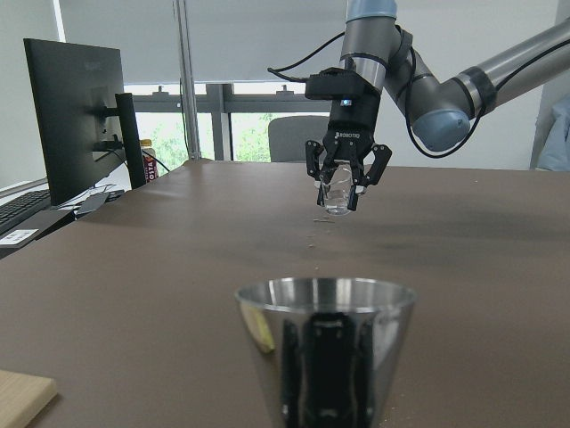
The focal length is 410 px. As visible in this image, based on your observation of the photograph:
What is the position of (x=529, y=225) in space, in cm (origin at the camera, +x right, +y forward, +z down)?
(46.1, 78.2, 1.6)

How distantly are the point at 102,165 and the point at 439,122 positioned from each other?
799mm

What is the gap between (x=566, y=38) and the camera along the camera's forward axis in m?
0.63

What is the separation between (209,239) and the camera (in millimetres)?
743

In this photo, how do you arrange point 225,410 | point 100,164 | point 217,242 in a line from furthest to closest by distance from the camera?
point 100,164 > point 217,242 > point 225,410

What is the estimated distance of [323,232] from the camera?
30.12 inches

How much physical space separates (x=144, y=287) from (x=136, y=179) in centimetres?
56.9

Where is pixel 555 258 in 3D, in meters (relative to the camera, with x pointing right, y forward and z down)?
(0.425, 0.650, 0.066)

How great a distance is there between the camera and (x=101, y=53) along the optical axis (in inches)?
41.82

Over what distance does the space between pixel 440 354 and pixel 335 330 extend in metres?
0.40

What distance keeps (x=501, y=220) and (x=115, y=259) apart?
711mm

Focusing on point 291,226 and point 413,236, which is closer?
point 413,236

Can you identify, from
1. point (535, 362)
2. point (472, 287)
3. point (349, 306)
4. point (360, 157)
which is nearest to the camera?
point (349, 306)

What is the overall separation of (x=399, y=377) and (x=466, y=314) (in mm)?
155

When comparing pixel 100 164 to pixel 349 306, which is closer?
pixel 349 306

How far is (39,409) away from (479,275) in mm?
560

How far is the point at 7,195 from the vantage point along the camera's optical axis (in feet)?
4.44

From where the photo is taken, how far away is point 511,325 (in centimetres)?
48.5

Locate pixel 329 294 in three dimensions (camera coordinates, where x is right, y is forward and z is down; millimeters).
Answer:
(14, 131, 25)

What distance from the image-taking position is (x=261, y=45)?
2.24m

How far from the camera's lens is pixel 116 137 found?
1.13 meters

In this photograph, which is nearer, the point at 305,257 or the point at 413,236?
the point at 305,257

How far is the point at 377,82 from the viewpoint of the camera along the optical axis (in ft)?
2.11
